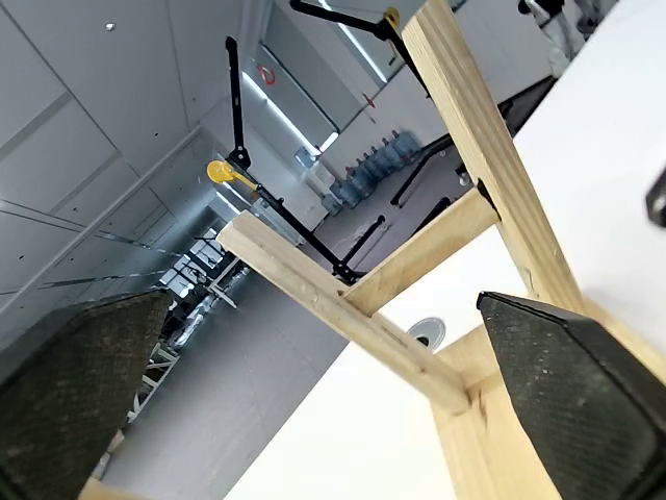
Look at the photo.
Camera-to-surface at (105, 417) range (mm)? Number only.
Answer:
70
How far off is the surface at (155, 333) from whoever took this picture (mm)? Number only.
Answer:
91
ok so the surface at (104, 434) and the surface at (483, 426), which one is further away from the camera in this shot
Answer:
surface at (483, 426)
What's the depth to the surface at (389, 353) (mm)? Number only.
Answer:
208
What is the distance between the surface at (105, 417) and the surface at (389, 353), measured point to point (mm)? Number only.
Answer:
164
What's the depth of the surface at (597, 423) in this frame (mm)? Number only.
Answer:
55
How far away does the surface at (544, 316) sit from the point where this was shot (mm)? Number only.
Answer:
67
